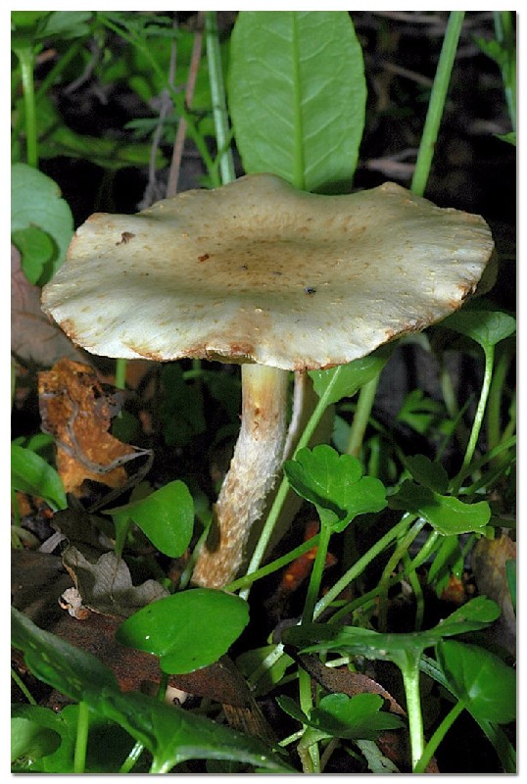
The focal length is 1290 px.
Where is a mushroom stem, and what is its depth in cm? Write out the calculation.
Location: (247, 475)
Edge pixels: (214, 587), (276, 367)
Span in the image = √((276 - 214)² + (587 - 367)²) = 229 px
Real span ≈ 4.8 cm
Distance = focal length · real span / span in the image = 1290 · 4.8 / 229 = 27.0 cm
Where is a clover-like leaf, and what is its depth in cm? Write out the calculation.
Location: (392, 640)
Edge pixels: (286, 642), (498, 616)
Span in the image = √((498 - 286)² + (642 - 616)²) = 214 px
Real span ≈ 3.7 cm
Distance = focal length · real span / span in the image = 1290 · 3.7 / 214 = 22.3 cm
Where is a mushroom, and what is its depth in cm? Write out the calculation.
Location: (265, 303)
Edge pixels: (89, 350), (489, 232)
Span in the image = √((489 - 89)² + (350 - 232)²) = 417 px
Real span ≈ 8.1 cm
Distance = focal length · real span / span in the image = 1290 · 8.1 / 417 = 25.1 cm
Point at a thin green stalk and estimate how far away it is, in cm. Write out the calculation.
Location: (436, 103)
Edge pixels: (416, 193), (457, 11)
Span in the image = √((457 - 416)² + (193 - 11)²) = 187 px
Real span ≈ 4.2 cm
Distance = focal length · real span / span in the image = 1290 · 4.2 / 187 = 29.0 cm
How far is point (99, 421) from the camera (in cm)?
30.1
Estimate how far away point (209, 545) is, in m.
0.28
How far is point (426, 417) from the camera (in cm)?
35.4
